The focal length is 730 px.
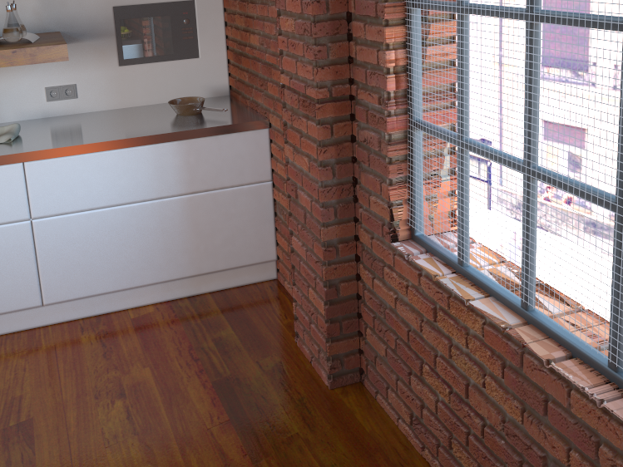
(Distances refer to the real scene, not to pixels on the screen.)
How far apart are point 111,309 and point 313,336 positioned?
114cm

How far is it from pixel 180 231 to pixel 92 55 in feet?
3.67

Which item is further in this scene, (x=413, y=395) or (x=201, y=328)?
(x=201, y=328)

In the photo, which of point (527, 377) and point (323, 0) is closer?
point (527, 377)

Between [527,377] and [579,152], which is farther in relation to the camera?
[579,152]

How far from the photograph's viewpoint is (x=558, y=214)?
21.2 ft

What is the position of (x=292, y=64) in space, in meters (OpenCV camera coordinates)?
(-0.07, -0.64, 2.73)

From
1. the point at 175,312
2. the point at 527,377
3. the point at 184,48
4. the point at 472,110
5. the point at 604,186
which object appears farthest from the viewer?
the point at 472,110

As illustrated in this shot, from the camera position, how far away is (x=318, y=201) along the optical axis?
2.77 m

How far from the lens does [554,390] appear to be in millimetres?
1860

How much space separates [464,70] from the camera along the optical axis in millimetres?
2015

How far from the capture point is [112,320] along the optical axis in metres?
3.58

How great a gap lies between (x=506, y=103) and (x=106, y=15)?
4024 millimetres

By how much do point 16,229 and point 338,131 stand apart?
1634 mm

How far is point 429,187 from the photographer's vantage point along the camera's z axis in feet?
8.30

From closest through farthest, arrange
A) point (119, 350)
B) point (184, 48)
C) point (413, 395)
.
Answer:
point (413, 395)
point (119, 350)
point (184, 48)

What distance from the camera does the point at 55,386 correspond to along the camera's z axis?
3084 millimetres

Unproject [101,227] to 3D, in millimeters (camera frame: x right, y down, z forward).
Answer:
(-993, -27, 3462)

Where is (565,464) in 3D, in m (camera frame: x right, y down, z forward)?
(0.60, 0.54, 1.91)

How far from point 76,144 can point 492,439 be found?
2.16m

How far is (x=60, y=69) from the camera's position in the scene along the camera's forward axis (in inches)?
150

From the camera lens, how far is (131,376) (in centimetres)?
314

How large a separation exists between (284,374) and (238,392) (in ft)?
0.71
